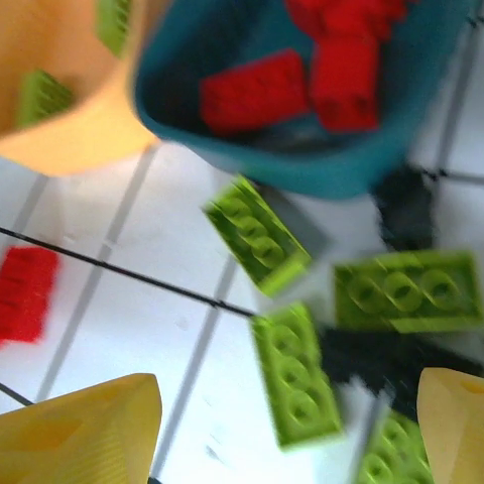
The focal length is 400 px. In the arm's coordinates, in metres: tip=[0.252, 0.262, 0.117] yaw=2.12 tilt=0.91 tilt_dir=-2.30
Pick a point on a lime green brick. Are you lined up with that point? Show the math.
Lime green brick: at (425, 289)
Going straight down, the gripper lands at: (366, 400)
Gap right in the image ≈ 0.034 m
Gap up in the image ≈ 0.045 m
Image right, in the arm's axes = (cos(yaw), sin(yaw)) = (cos(2.12), sin(2.12)) = (-0.522, 0.853)
Image up, in the arm's axes = (-sin(yaw), cos(yaw)) = (-0.853, -0.522)
Move = gap right × image right + gap up × image up = 0.034 × (-0.522, 0.853) + 0.045 × (-0.853, -0.522) = (-0.056, 0.006) m
New position = tip + move = (0.252, 0.262) + (-0.056, 0.006) = (0.196, 0.268) m
Distance to move = √((-0.056)² + 0.006²) = 0.056 m
Lined up (within 0.02 m)? 0.056 ≥ 0.02, so no
